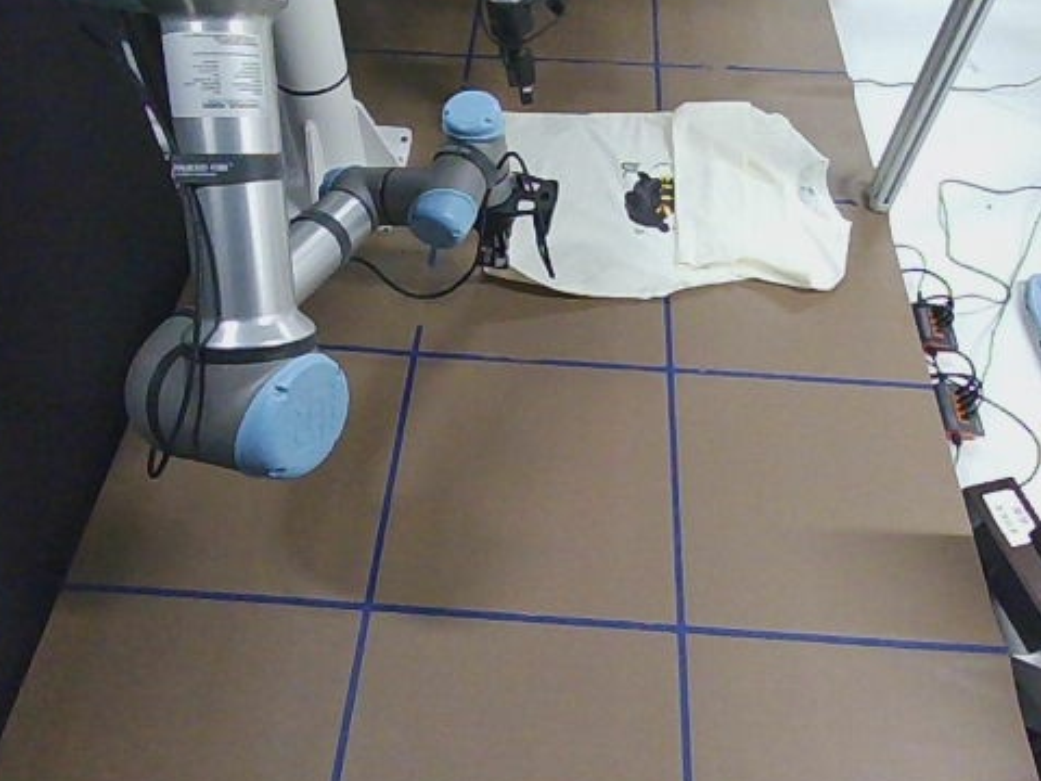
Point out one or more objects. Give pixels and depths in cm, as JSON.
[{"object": "far small orange electronics box", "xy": [933, 319], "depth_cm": 138.1}]
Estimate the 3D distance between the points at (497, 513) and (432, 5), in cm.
126.8
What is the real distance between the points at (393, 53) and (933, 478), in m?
1.33
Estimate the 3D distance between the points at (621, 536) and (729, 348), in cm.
37.4
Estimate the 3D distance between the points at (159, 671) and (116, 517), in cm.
23.3
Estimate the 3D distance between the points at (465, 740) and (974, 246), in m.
1.30
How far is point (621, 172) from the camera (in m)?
1.49
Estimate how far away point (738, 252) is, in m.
1.35
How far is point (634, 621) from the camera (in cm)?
101.3
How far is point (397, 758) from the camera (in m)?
0.92
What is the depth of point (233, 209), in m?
0.65
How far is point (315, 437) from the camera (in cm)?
72.7
